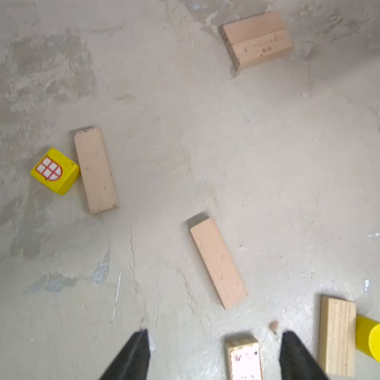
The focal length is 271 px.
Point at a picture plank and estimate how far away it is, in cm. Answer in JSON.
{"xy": [245, 375], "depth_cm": 23.2}
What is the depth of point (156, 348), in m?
0.239
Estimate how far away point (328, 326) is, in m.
0.255
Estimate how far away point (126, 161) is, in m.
0.274
